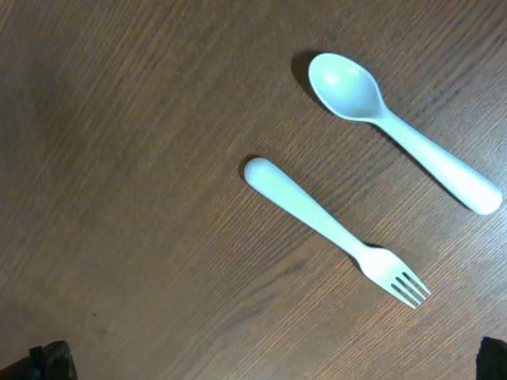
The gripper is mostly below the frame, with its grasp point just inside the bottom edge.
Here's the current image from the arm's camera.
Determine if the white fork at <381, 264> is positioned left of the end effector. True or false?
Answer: false
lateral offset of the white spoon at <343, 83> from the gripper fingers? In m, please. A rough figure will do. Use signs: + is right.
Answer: +0.05
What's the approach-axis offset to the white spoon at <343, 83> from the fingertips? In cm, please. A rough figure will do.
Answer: 20
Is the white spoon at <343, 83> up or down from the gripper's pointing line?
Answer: up
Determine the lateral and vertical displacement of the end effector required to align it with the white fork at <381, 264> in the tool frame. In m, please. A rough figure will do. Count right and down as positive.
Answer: [+0.08, +0.08]
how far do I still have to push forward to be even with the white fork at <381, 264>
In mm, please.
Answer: 180
